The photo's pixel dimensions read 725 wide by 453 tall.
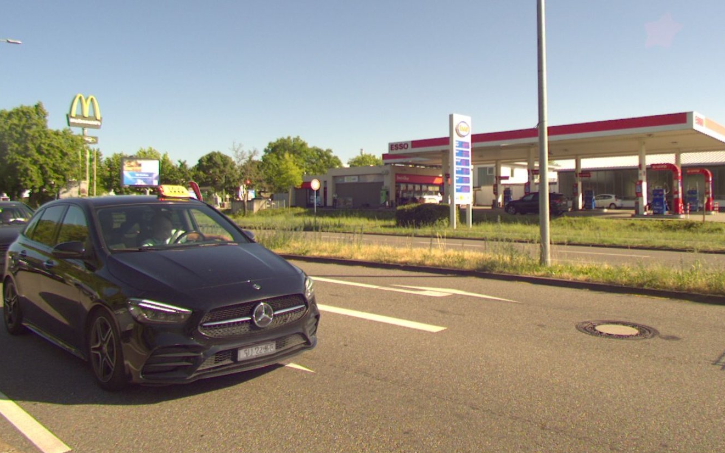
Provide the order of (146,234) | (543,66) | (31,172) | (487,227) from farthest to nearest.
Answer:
(31,172) > (487,227) > (543,66) > (146,234)

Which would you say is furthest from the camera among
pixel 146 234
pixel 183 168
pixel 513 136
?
pixel 183 168

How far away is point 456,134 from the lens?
30787 mm

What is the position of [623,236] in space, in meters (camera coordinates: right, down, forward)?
(11.78, 0.47, 24.09)

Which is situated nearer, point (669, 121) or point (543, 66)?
point (543, 66)

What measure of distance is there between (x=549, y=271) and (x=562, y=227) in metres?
23.4

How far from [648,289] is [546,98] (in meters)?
3.63

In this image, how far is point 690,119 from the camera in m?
29.5

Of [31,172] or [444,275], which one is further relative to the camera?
[31,172]

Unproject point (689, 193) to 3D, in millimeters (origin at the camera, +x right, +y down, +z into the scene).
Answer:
(24915, -2413, 40274)

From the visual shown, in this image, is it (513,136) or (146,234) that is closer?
(146,234)

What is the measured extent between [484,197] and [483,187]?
1261 millimetres

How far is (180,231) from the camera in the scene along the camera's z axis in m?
6.51

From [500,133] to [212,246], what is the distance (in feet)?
115

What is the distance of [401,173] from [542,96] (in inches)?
1816

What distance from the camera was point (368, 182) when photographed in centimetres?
5693

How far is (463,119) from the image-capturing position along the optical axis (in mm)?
31320

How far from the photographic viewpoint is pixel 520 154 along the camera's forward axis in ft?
149

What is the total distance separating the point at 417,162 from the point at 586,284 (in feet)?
144

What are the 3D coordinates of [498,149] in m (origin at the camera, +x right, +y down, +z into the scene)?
(10.44, -5.74, 41.27)

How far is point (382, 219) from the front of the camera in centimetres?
4095

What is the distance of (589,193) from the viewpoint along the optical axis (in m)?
45.7

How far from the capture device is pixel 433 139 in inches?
1667
